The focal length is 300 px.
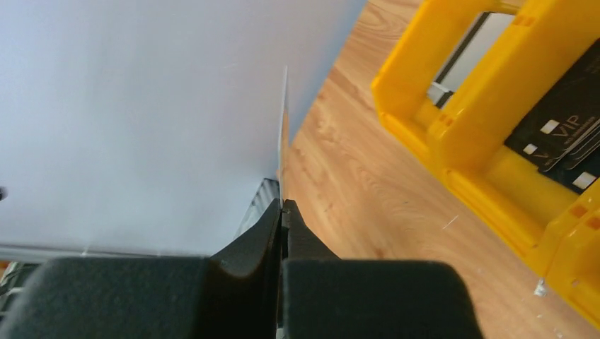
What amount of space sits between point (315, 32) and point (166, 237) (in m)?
0.59

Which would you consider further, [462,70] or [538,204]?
[462,70]

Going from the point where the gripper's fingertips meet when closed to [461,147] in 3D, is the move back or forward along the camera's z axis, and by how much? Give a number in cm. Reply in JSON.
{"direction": "forward", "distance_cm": 12.5}

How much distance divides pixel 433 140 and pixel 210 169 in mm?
522

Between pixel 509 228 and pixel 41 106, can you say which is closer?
pixel 509 228

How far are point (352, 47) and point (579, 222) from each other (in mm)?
458

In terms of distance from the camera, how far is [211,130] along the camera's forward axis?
63.5 cm

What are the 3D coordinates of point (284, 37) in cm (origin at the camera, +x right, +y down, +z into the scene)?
(-2.3, -24.7, 57.2)

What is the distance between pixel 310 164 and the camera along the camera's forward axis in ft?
1.91

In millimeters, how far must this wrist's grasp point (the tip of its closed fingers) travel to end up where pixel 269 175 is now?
599

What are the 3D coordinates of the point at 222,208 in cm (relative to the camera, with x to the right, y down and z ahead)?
(-18.6, 10.2, 75.8)

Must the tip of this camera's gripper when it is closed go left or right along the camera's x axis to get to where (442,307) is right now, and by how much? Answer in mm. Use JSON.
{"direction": "right", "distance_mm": 21}

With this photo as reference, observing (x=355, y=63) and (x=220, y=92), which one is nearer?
(x=355, y=63)

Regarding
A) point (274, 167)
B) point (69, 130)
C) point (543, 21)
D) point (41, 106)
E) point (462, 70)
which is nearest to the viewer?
point (543, 21)

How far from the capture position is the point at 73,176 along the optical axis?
59.9 cm

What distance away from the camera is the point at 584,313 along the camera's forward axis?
0.20 meters

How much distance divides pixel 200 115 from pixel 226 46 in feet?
0.48

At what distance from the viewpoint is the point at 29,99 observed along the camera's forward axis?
0.51m

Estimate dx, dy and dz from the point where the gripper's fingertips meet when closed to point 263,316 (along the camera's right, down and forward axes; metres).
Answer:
(-0.001, 0.010, -0.089)

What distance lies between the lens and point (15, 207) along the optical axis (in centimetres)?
59.6

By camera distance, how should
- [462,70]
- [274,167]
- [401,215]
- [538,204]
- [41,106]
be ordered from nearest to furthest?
[538,204] < [462,70] < [401,215] < [41,106] < [274,167]

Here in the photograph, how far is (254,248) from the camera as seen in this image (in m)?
0.09

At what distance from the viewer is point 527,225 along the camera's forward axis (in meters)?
0.23

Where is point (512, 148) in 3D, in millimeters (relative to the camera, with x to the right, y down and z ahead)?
(197, -17, 276)

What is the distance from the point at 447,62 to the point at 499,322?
0.27 metres

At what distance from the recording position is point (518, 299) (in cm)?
25.5

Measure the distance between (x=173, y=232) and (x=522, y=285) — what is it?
0.70 meters
